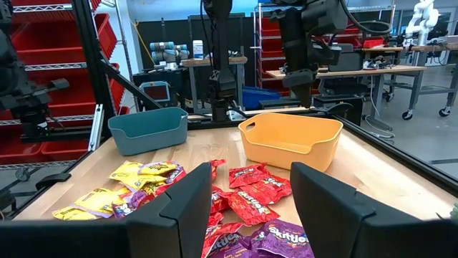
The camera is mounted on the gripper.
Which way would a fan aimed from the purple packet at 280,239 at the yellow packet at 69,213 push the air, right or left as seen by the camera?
left
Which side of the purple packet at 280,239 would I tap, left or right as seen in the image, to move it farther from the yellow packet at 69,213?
left
